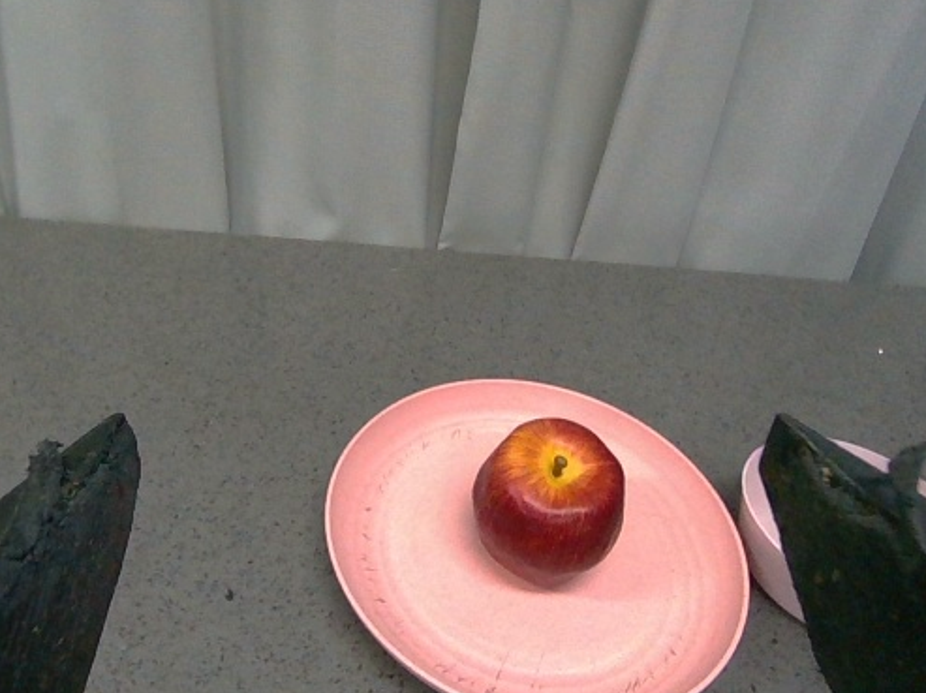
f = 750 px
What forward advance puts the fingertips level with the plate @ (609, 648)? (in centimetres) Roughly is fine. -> 16 cm.
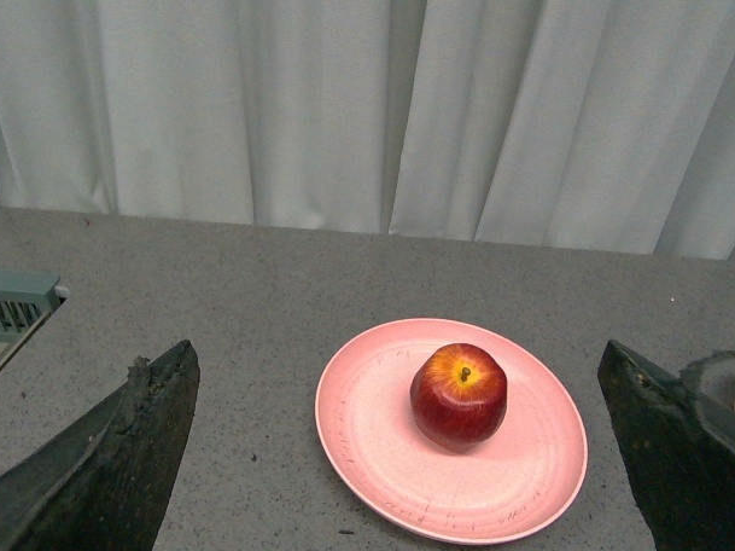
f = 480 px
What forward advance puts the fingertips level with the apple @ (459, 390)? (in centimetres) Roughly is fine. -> 20 cm.
